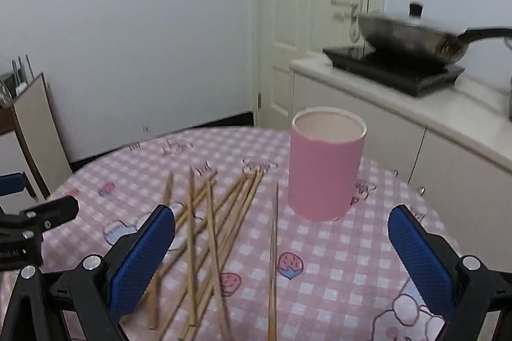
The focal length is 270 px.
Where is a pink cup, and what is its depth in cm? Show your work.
Location: (335, 133)
Edge pixels: (311, 219), (332, 107)
Span in the image = sqrt((332 - 311)^2 + (219 - 107)^2) = 114 px
True span ≈ 13.3 cm
Distance = focal length * true span / span in the image = 270 * 13.3 / 114 = 31.5 cm
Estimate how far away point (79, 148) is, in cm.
132.1
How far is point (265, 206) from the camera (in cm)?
31.6
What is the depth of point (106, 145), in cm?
143.5
